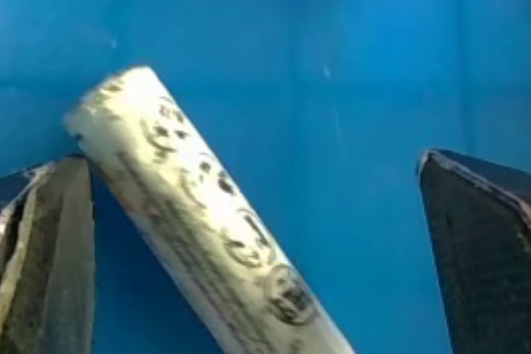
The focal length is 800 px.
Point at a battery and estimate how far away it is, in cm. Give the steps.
Location: (171, 186)
Edges: (169, 274), (254, 214)
Size in the image = √((254 − 169)² + (274 − 214)²) = 104 px
Physical size ≈ 1.3 cm
Distance = focal length × physical size / size in the image = 800 × 1.3 / 104 = 10.0 cm
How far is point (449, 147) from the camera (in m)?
0.115
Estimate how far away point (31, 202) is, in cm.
8.7
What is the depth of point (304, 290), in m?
0.101
